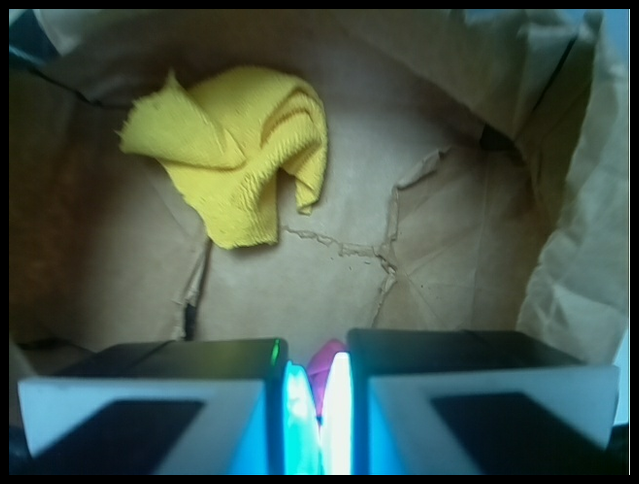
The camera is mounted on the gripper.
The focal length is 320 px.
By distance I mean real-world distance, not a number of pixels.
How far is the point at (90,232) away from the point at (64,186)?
About 1.3 inches.
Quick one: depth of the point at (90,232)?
About 7.7 inches.
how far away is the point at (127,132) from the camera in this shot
About 6.0 inches.
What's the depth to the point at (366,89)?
About 6.8 inches.
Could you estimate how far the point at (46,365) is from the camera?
About 6.2 inches.
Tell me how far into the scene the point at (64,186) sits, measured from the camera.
About 7.5 inches.
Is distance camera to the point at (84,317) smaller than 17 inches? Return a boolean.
True
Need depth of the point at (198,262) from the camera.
About 7.4 inches.
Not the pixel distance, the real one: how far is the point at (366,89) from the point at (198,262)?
About 5.4 inches.
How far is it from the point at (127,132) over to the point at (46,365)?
About 5.1 inches.
